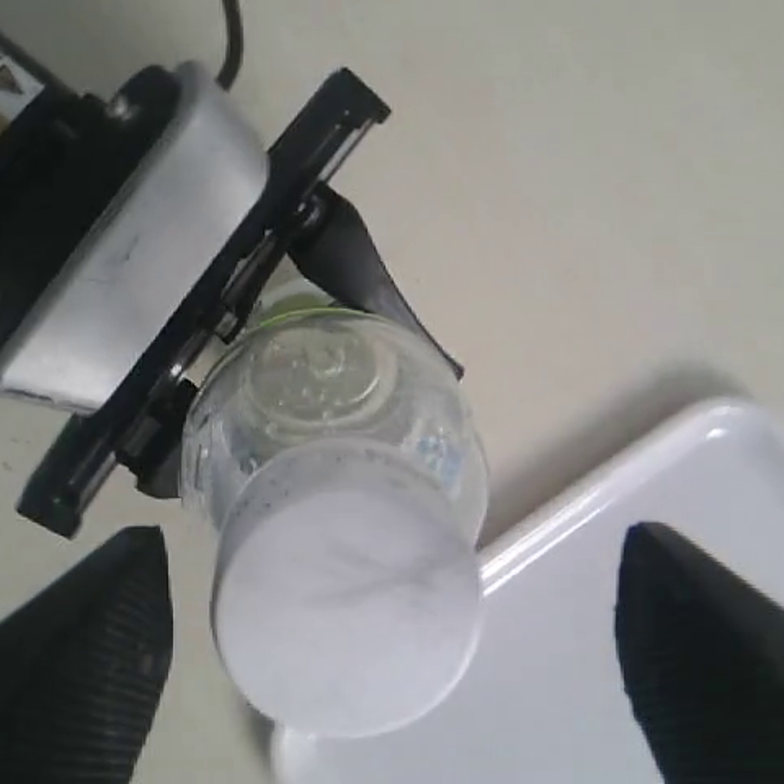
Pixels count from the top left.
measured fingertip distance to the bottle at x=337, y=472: 23 millimeters
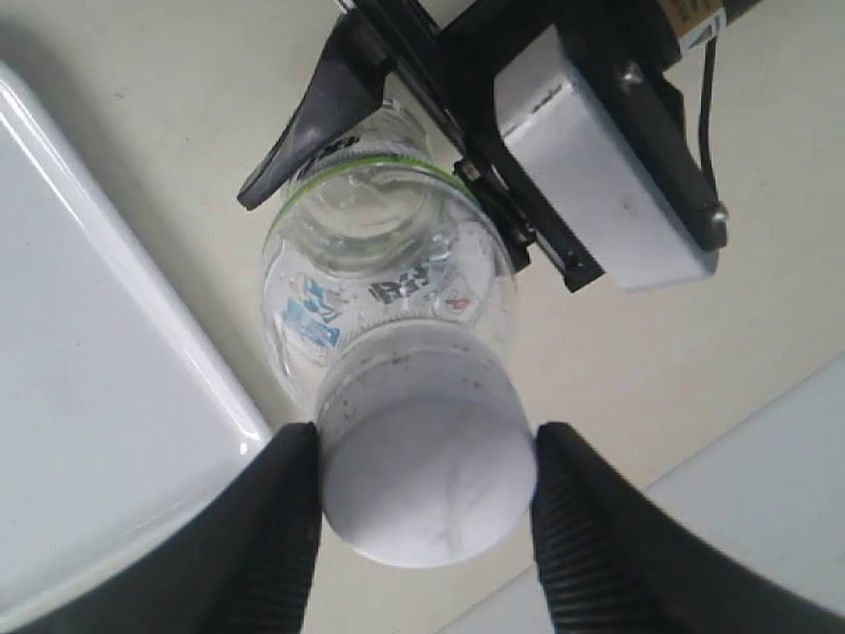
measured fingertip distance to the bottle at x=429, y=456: 22 millimeters
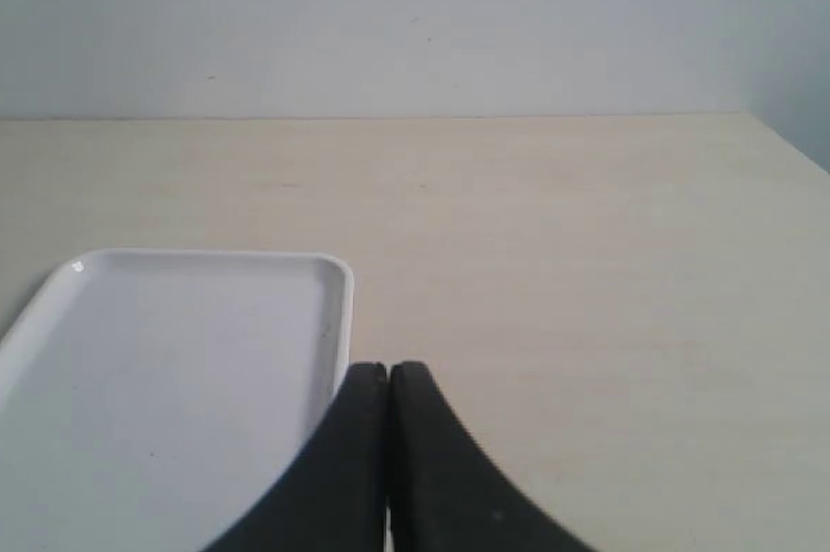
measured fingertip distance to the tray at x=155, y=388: 289 millimeters
